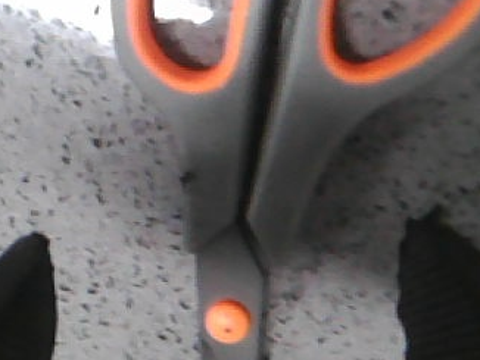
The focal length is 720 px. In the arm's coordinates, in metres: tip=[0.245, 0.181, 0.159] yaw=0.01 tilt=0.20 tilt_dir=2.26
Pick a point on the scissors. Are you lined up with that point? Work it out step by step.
Scissors: pixel (264, 65)
Spot straight below the gripper: (257, 194)
Gap right in the picture ≈ 0.001 m
Gap up in the picture ≈ 0.028 m
Picture right, in the arm's axes = (cos(yaw), sin(yaw)) = (cos(0.01), sin(0.01)) = (1.000, 0.010)
Picture up, in the arm's axes = (-sin(yaw), cos(yaw)) = (-0.010, 1.000)
Move = gap right * picture right + gap up * picture up = 0.001 * (1.000, 0.010) + 0.028 * (-0.010, 1.000) = (0.001, 0.028) m
Goal = tip + move = (0.245, 0.181) + (0.001, 0.028) = (0.246, 0.209) m
Length of the move = sqrt(0.001^2 + 0.028^2) = 0.028 m
Lined up (within 0.02 m)? 0.028 >= 0.02, so no
